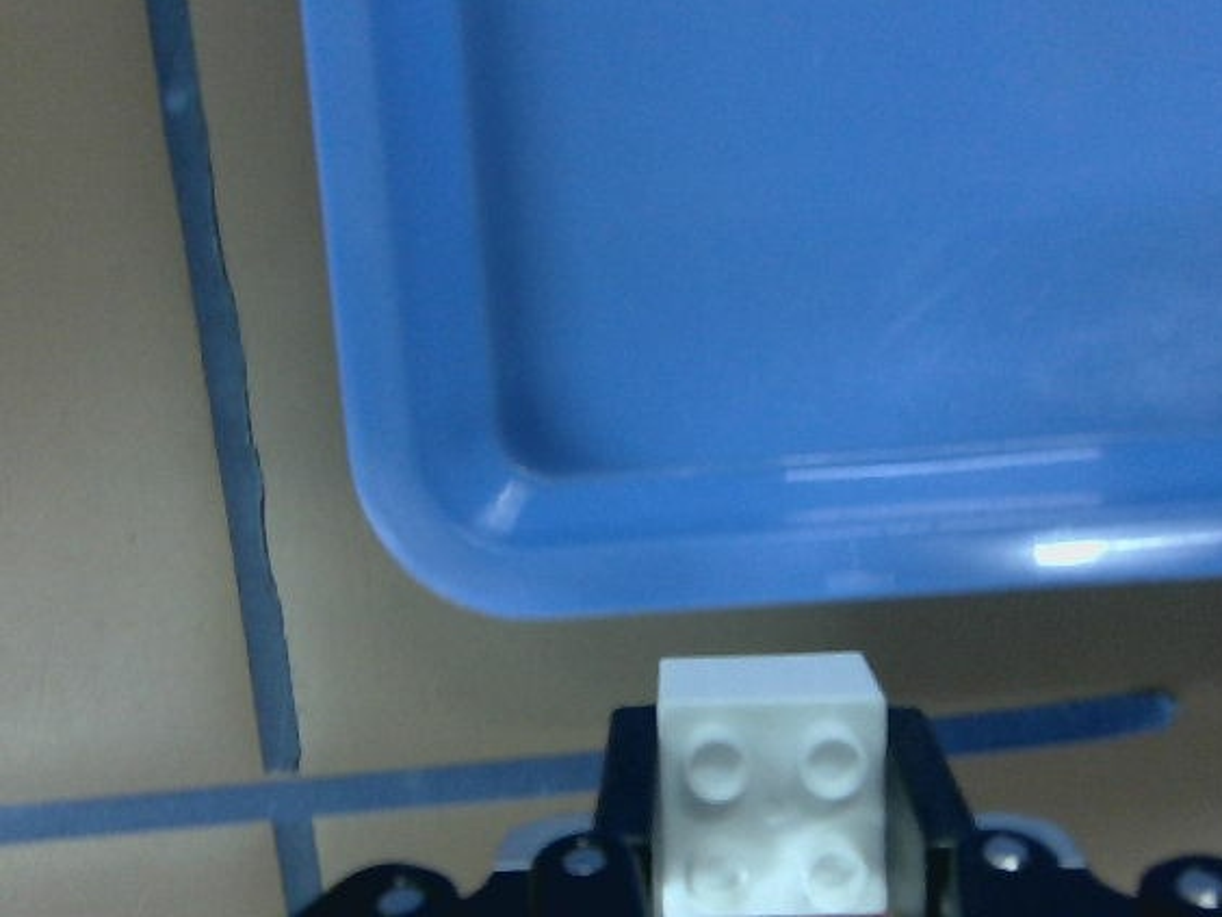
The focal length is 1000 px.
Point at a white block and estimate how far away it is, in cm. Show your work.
Location: (772, 742)
Endpoints: (660, 786), (881, 784)
Apparent span = sqrt((881 - 660)^2 + (786 - 784)^2) = 221 px
Real span ≈ 3.0 cm
Depth = focal length * real span / apparent span = 1000 * 3.0 / 221 = 13.6 cm
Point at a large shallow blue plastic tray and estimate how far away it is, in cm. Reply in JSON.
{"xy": [811, 235], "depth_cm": 22.8}
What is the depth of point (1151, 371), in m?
0.229
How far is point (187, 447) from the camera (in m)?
0.238
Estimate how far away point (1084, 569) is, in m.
0.220
